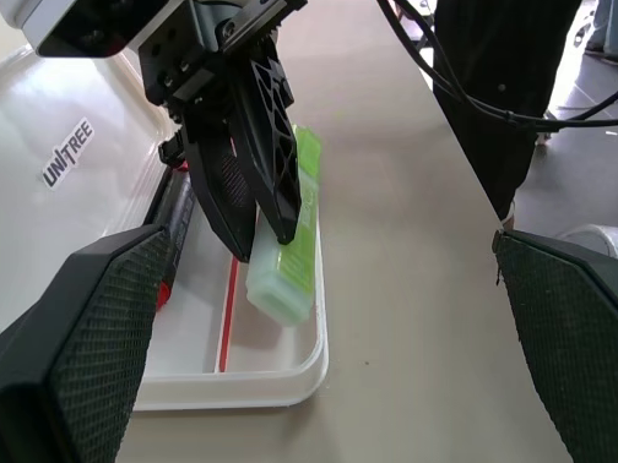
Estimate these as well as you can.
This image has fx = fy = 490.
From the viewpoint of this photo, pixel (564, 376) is 7.7 centimetres away.
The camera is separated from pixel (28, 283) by 15.7 centimetres.
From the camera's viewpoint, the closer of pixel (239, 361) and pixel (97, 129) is pixel (239, 361).
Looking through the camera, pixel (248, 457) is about 14.4 centimetres away.
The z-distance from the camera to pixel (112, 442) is 7.2 centimetres.
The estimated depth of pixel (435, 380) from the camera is 16.3 centimetres.
